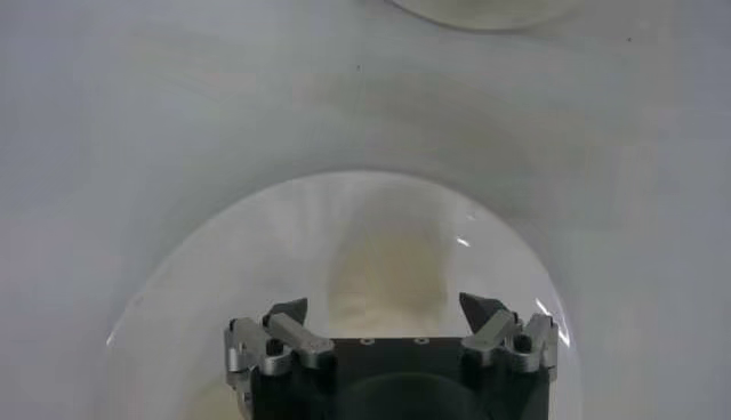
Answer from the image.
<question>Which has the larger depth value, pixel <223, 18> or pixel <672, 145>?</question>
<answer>Pixel <672, 145></answer>
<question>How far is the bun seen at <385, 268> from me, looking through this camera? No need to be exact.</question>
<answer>255 mm</answer>
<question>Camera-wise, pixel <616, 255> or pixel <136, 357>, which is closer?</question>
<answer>Pixel <136, 357></answer>
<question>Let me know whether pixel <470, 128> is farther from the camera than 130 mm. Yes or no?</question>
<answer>Yes</answer>
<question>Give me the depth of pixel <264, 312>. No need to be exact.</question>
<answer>241 mm</answer>
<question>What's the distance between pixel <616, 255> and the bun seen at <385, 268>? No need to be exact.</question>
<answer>192 mm</answer>
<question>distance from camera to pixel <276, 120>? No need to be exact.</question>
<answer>245 mm</answer>
